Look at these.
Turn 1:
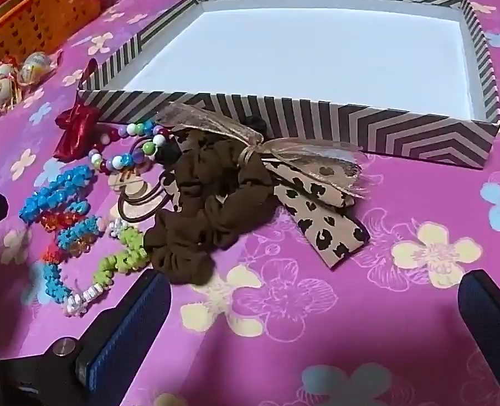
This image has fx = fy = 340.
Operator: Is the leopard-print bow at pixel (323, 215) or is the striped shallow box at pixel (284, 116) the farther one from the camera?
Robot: the striped shallow box
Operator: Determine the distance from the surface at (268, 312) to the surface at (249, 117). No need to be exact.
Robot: 12 centimetres
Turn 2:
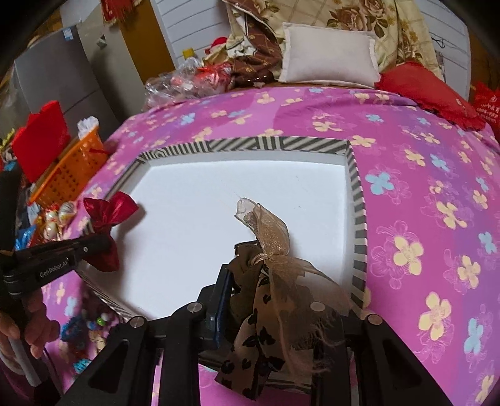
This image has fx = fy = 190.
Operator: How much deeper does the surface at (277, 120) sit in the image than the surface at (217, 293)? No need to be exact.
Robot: 22 centimetres
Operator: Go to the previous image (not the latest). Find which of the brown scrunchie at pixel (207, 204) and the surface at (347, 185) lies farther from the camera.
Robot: the brown scrunchie at pixel (207, 204)
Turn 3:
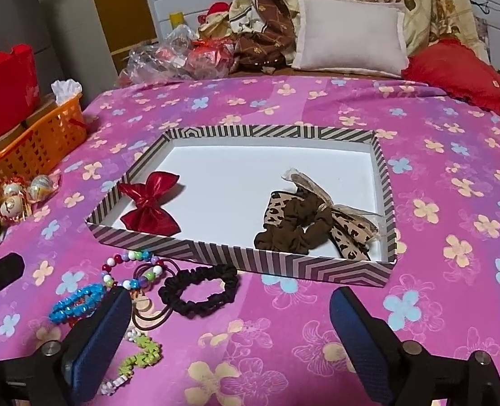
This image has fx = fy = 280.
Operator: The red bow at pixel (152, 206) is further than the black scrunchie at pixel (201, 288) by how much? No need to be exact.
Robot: 7 centimetres
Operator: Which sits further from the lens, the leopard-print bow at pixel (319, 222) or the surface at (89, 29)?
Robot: the surface at (89, 29)
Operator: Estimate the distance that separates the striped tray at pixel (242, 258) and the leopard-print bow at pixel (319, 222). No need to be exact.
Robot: 8 centimetres
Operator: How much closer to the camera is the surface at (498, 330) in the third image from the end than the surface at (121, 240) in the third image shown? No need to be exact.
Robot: 21 centimetres
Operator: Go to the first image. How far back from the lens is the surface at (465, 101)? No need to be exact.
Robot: 21 centimetres
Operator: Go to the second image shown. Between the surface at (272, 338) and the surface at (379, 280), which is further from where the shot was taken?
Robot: the surface at (379, 280)
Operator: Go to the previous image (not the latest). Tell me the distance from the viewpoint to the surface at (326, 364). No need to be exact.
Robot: 5 centimetres
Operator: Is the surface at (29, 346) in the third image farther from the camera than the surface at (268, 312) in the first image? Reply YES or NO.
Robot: YES
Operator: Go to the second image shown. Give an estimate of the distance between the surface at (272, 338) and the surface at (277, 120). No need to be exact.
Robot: 33 centimetres
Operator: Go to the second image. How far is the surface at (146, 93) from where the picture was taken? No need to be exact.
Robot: 61 centimetres
